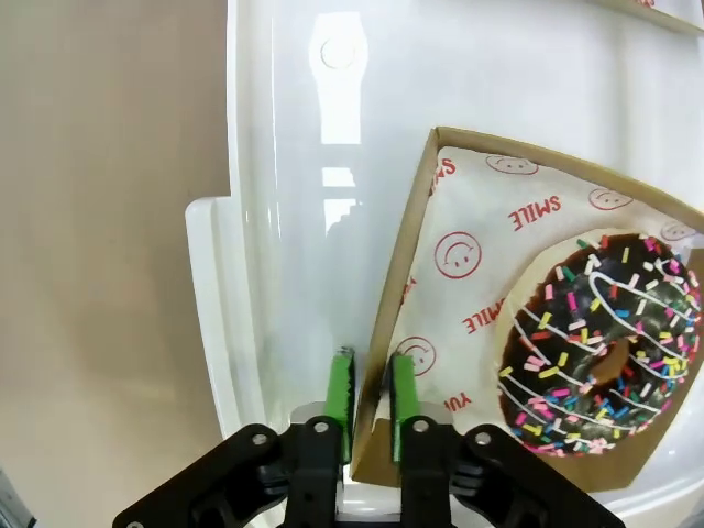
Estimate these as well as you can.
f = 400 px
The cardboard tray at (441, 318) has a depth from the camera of 15.3 cm.
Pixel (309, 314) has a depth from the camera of 15.5 cm.
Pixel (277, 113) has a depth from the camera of 13.5 cm.
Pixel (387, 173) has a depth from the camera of 14.0 cm.
